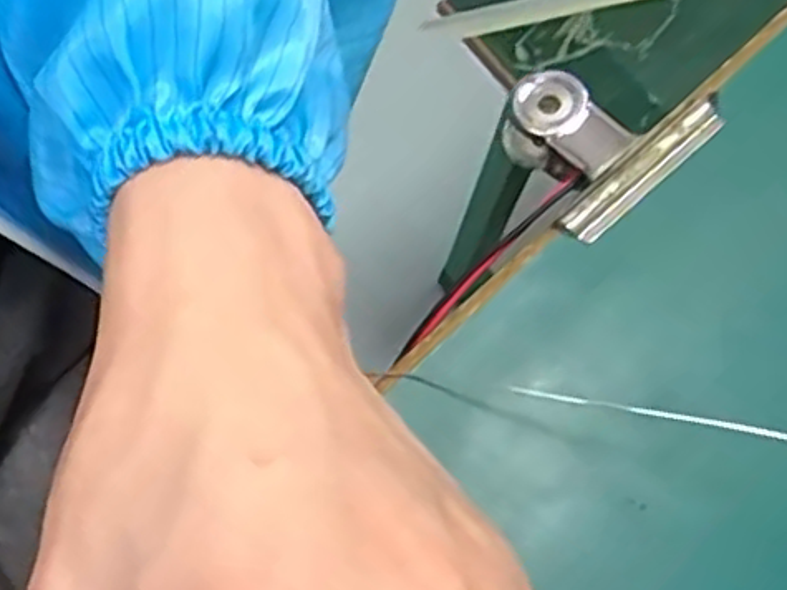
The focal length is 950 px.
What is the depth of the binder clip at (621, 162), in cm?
24.7
